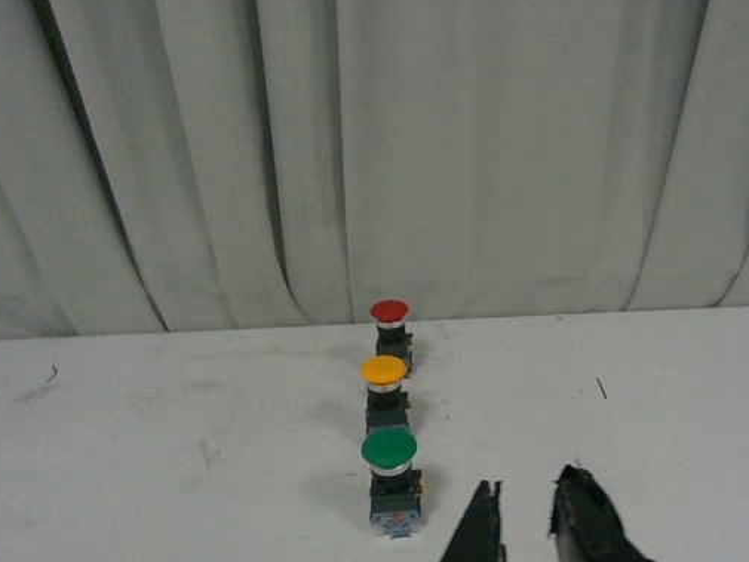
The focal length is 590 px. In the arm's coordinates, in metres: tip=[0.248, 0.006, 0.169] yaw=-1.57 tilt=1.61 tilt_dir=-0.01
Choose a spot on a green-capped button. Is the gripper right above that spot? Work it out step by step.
Green-capped button: pixel (387, 448)
Where the gripper would land: below the image
Error right in the image ≈ -0.058 m
Error up in the image ≈ 0.251 m
Image right, in the arm's axes = (cos(yaw), sin(yaw)) = (cos(-1.57), sin(-1.57)) = (0.001, -1.000)
Image up, in the arm's axes = (-sin(yaw), cos(yaw)) = (1.000, 0.001)
Move = error right · image right + error up · image up = -0.058 · (0.001, -1.000) + 0.251 · (1.000, 0.001) = (0.251, 0.058) m
Target = tip + move = (0.248, 0.006) + (0.251, 0.058) = (0.499, 0.064) m
Distance to move = √(0.251² + 0.058²) = 0.258 m
Lined up (within 0.02 m)? 0.258 ≥ 0.02, so no
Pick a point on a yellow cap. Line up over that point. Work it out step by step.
Yellow cap: pixel (381, 369)
Where the gripper would land: below the image
Error right in the image ≈ -0.072 m
Error up in the image ≈ 0.352 m
Image right, in the arm's axes = (cos(yaw), sin(yaw)) = (cos(-1.57), sin(-1.57)) = (0.001, -1.000)
Image up, in the arm's axes = (-sin(yaw), cos(yaw)) = (1.000, 0.001)
Move = error right · image right + error up · image up = -0.072 · (0.001, -1.000) + 0.352 · (1.000, 0.001) = (0.352, 0.072) m
Target = tip + move = (0.248, 0.006) + (0.352, 0.072) = (0.600, 0.078) m
Distance to move = √(0.352² + 0.072²) = 0.359 m
Lined up already (within 0.02 m)? 0.359 ≥ 0.02, so no
